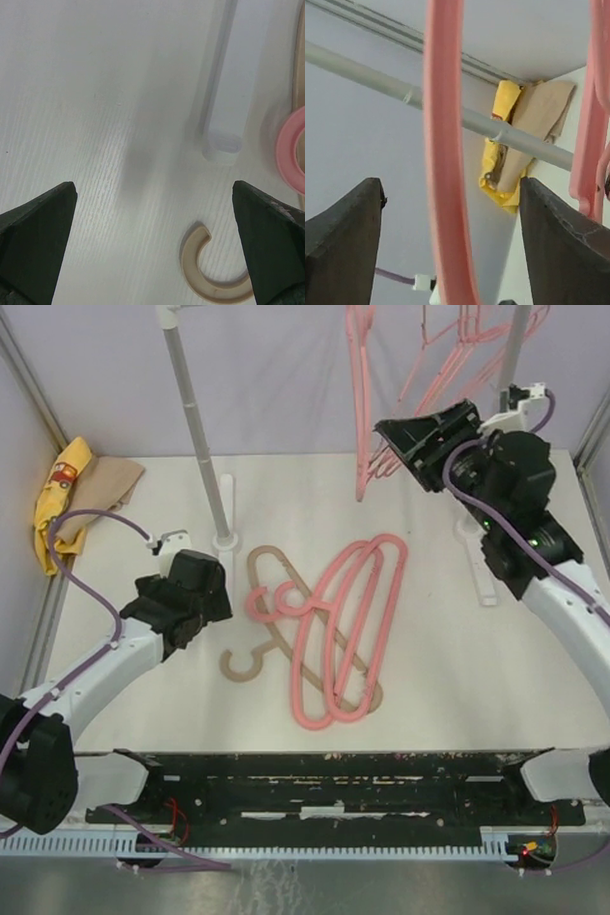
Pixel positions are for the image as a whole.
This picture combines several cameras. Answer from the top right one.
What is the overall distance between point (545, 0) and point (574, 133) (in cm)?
25.5

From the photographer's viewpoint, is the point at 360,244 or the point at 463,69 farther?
the point at 463,69

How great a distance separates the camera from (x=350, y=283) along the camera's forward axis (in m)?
0.103

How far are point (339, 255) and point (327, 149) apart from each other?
74.6cm

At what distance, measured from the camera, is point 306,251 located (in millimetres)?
82

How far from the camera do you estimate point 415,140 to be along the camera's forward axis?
2.894 feet

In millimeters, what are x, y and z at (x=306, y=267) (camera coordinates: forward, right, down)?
(75, -27, 20)

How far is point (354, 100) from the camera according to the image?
834 millimetres

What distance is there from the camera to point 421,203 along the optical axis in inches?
33.70

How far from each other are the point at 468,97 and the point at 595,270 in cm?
88.4

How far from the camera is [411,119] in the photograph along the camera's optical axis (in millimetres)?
883

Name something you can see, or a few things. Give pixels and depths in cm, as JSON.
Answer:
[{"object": "rack rail", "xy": [367, 73], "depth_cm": 43.4}]

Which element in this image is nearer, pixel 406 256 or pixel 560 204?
pixel 560 204

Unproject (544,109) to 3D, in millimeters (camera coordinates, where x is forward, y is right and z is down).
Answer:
(848, 178, -88)

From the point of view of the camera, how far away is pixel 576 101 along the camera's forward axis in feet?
2.668

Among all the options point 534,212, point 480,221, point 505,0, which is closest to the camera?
point 534,212

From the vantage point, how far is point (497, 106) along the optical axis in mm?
884

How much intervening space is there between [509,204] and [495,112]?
196 mm
